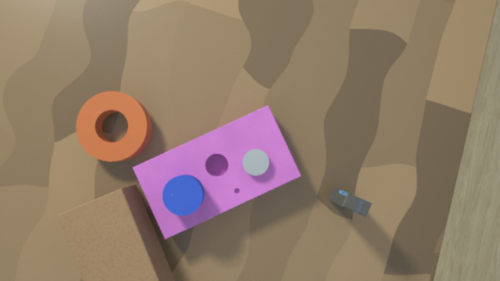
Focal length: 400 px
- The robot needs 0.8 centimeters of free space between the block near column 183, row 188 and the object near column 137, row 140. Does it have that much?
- Yes.
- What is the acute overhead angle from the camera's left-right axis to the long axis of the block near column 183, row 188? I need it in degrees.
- 25°.
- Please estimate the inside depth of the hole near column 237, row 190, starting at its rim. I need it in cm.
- 0.3 centimeters.
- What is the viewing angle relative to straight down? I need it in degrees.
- 2°.
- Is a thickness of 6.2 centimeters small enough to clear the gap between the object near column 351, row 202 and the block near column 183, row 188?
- No.
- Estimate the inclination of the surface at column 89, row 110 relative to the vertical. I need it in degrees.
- 90°.
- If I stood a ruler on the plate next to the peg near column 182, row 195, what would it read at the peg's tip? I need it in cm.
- 1.9 centimeters.
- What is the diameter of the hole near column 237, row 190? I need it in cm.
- 0.5 centimeters.
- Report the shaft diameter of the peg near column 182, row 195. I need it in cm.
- 3.6 centimeters.
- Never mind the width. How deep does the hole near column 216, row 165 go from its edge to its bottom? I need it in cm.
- 1.4 centimeters.
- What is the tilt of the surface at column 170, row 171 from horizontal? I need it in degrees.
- 0°.
